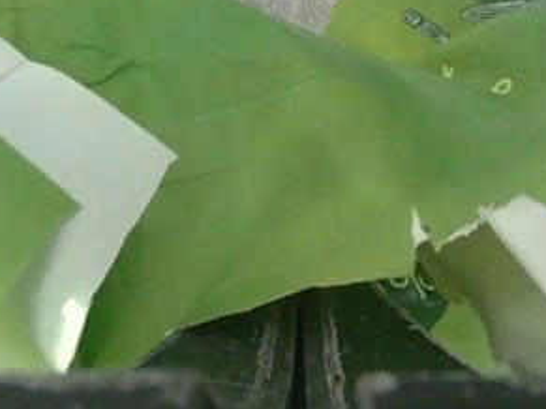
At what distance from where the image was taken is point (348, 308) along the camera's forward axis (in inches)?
3.80

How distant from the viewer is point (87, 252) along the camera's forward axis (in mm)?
90

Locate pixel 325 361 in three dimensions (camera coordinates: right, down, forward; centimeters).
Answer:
(0.5, 1.6, 8.3)

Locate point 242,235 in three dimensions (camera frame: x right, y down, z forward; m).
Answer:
(-0.004, 0.004, 0.100)

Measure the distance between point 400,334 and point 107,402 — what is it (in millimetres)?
58

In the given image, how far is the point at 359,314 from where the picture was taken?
3.73 inches

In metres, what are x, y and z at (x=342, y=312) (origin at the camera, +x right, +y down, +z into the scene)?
(0.008, 0.012, 0.096)

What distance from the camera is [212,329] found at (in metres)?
0.09

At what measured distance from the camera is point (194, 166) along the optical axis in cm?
10.4

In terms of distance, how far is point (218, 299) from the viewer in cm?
9.5

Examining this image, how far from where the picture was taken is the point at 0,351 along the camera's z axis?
0.09 m

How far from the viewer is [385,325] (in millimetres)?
91

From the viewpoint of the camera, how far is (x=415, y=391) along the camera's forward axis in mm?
35
